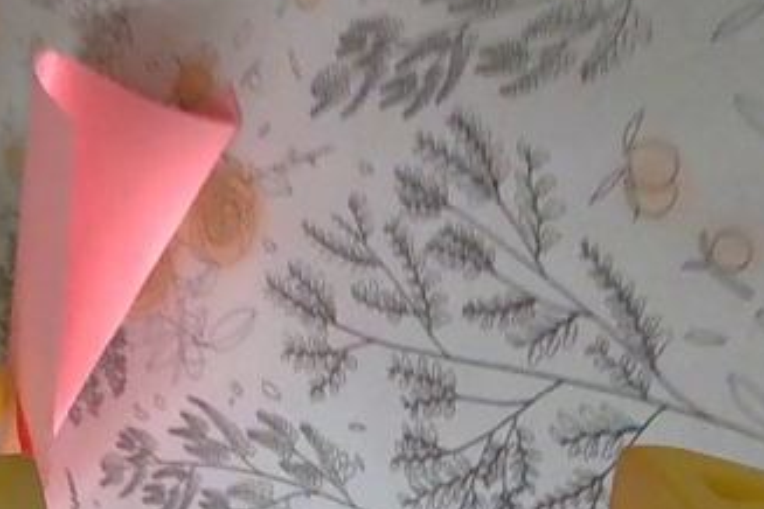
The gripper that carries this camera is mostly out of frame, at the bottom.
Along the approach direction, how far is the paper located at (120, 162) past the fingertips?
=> 14.9 centimeters
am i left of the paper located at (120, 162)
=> No
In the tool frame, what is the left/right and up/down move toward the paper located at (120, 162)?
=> 5.2 centimeters left and 3.4 centimeters down
